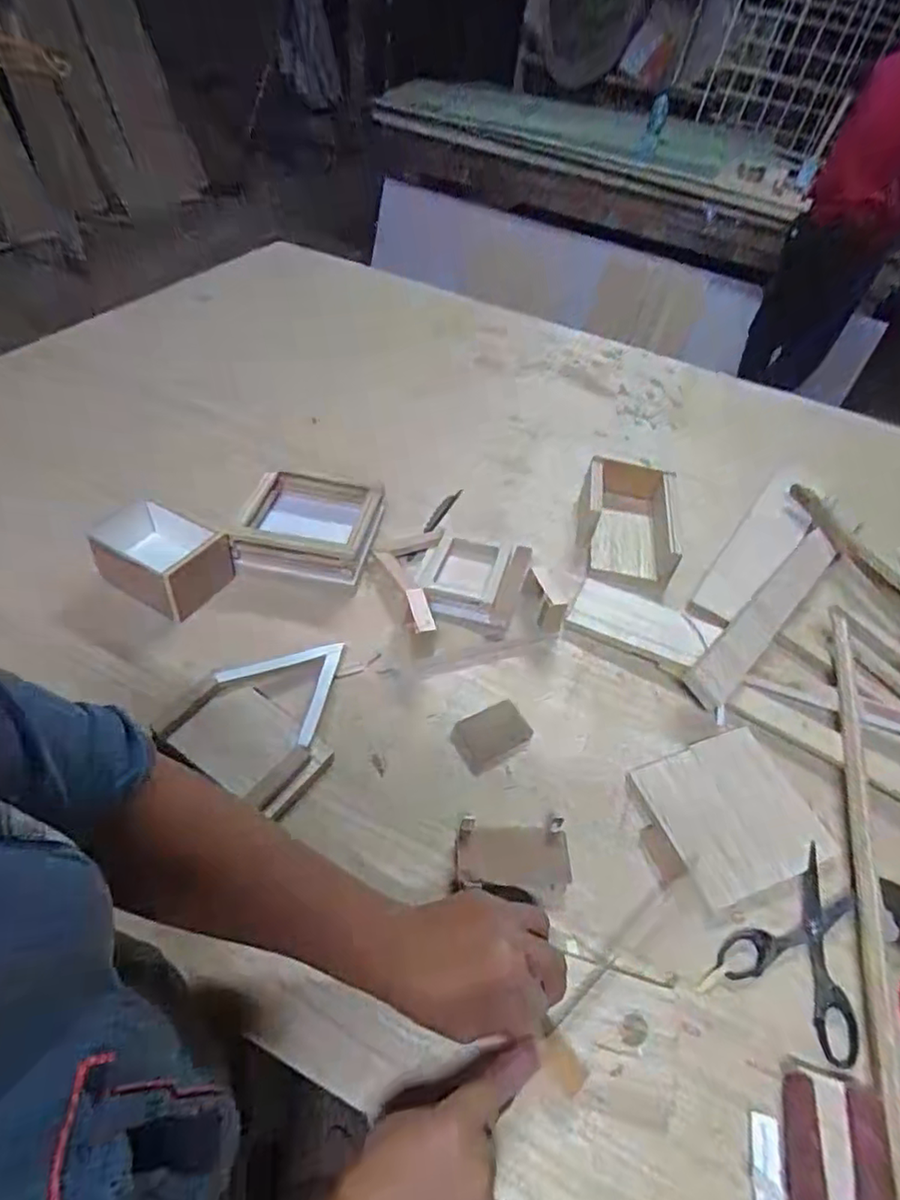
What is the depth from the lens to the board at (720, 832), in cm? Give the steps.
Edge pixels: (689, 745), (780, 885)
True size across the view ≈ 14.8 cm
Size in pixels = √((780 − 689)² + (885 − 745)²) = 167 px
Focal length ≈ 600 px
Depth = focal length × true size / size in pixels = 600 × 14.8 / 167 = 53.2 cm
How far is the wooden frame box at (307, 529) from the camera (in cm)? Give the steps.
Edge pixels: (241, 516), (375, 540)
True size across the view ≈ 15.5 cm
Size in pixels = √((375 − 241)² + (540 − 516)²) = 136 px
Depth = focal length × true size / size in pixels = 600 × 15.5 / 136 = 68.4 cm
